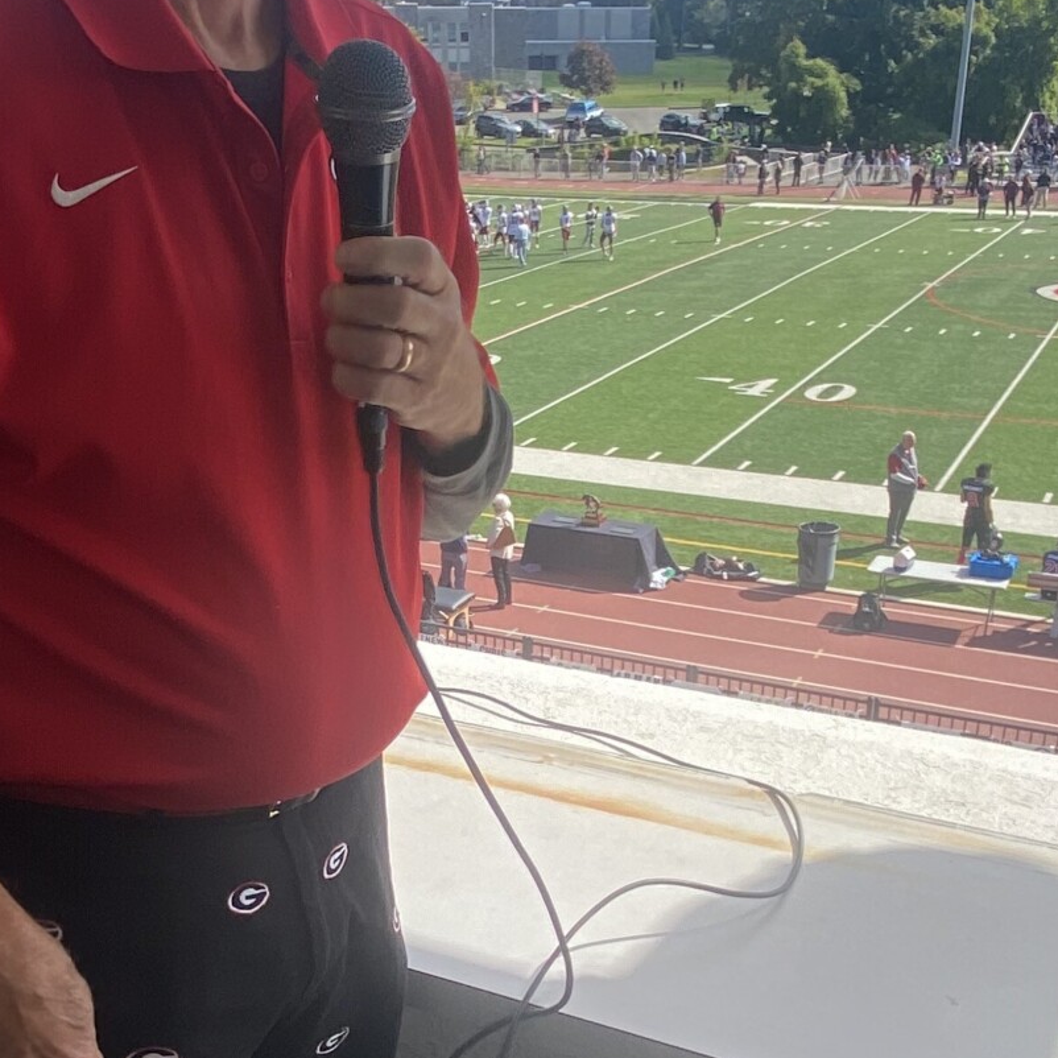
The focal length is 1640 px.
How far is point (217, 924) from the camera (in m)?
0.904
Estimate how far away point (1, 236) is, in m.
0.784
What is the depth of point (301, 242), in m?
0.875
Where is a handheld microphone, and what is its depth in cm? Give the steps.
Location: (368, 162)
Edges: (360, 33), (375, 470)
Size in the image = sqrt((375 - 360)^2 + (470 - 33)^2) = 437 px
Real size ≈ 21.9 cm
Distance = focal length * real size / size in the image = 1640 * 21.9 / 437 = 82.2 cm
